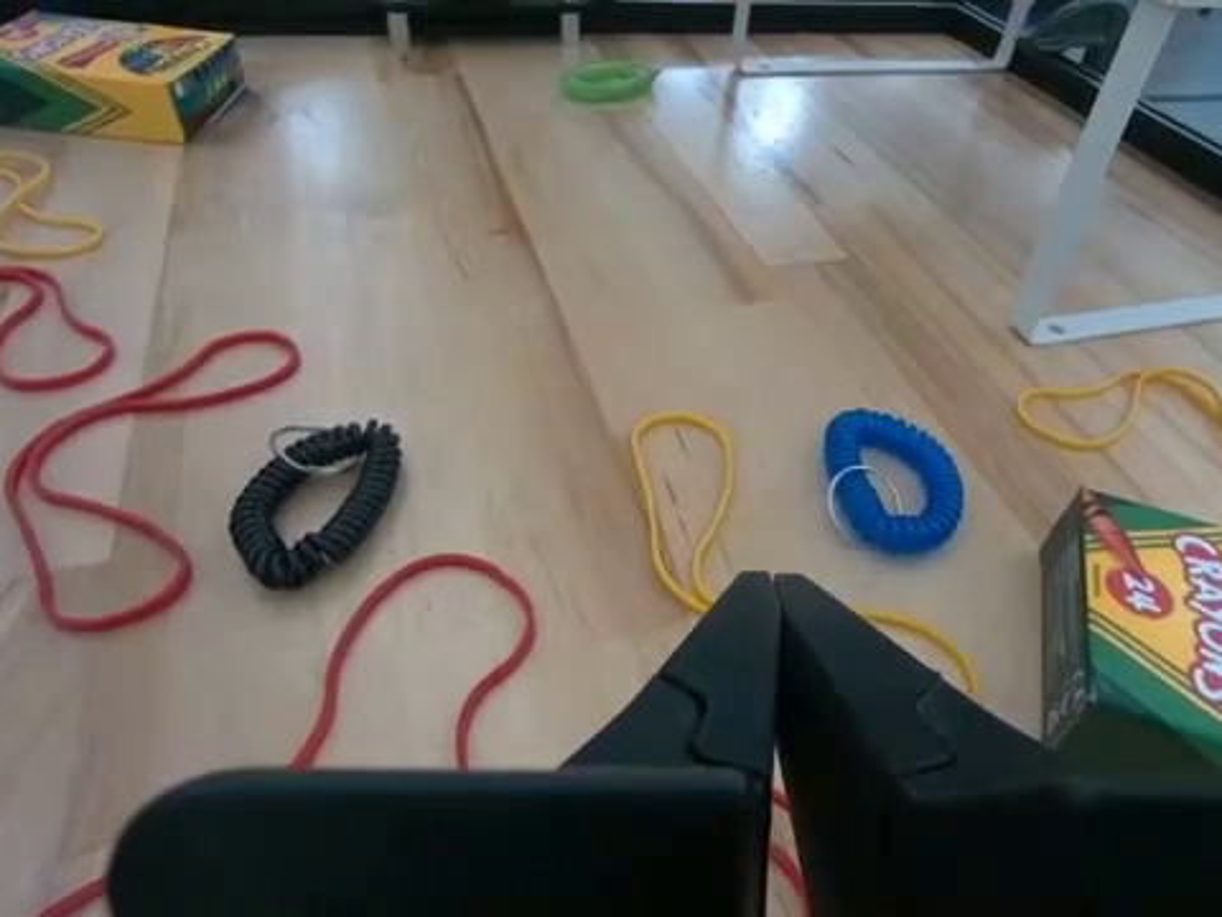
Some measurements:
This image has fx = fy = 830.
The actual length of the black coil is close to 55 mm.
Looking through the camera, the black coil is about 207 mm away.
